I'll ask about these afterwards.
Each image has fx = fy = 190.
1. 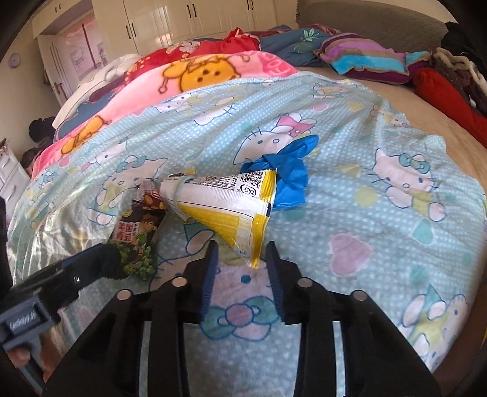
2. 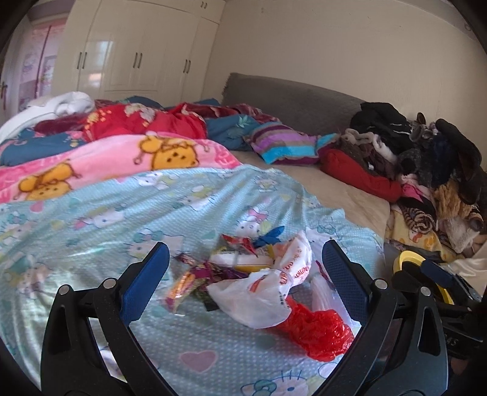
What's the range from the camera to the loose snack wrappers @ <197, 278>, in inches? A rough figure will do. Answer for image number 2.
about 8 inches
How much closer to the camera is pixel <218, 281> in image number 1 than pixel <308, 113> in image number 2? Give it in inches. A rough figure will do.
57 inches
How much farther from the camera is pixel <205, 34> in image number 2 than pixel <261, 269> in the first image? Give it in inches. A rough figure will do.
80 inches
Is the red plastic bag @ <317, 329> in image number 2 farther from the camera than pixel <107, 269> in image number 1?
yes
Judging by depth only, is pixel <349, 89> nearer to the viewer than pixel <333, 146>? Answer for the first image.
no
